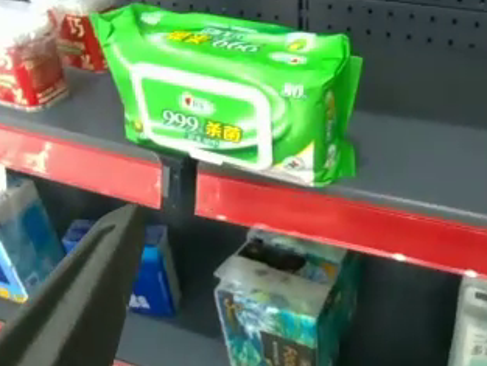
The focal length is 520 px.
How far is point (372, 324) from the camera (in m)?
0.791
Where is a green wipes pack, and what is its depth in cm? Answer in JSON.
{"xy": [235, 87], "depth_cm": 35.9}
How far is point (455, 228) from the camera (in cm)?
38.7
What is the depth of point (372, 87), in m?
0.542
